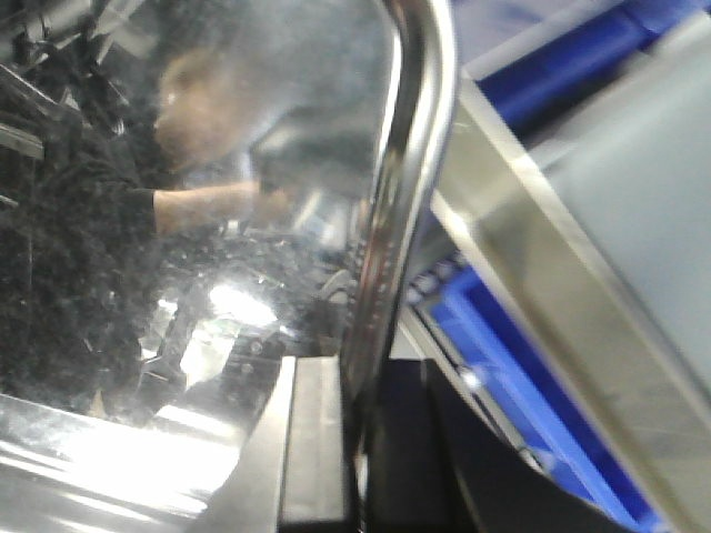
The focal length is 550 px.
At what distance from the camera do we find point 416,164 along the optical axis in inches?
3.97

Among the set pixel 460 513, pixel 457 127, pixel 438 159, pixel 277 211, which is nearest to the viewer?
pixel 460 513

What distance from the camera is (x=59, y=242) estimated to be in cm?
17.2

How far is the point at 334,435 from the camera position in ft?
0.283

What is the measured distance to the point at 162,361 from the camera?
0.577ft

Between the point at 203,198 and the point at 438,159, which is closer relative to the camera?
the point at 438,159

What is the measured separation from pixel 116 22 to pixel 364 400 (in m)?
0.118

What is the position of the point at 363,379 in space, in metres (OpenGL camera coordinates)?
(0.002, -0.024, -0.100)

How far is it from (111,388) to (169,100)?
0.094m

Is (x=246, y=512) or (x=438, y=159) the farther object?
(x=438, y=159)

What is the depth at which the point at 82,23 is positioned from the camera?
0.490 feet

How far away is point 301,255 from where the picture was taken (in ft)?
0.488

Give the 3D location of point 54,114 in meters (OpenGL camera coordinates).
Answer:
(-0.088, 0.040, -0.163)

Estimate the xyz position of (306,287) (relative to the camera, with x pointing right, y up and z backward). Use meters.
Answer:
(-0.013, -0.010, -0.150)

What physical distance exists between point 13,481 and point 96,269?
3.48 inches

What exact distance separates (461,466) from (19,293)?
160 mm

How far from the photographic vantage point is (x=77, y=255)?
17.1 cm

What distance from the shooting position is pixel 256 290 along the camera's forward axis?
16.1 cm

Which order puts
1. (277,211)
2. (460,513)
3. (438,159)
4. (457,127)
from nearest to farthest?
(460,513) → (438,159) → (277,211) → (457,127)

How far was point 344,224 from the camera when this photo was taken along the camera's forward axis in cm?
13.1

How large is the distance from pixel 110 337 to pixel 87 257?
27 mm

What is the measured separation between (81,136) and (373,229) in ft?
0.339

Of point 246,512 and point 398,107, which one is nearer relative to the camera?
point 246,512
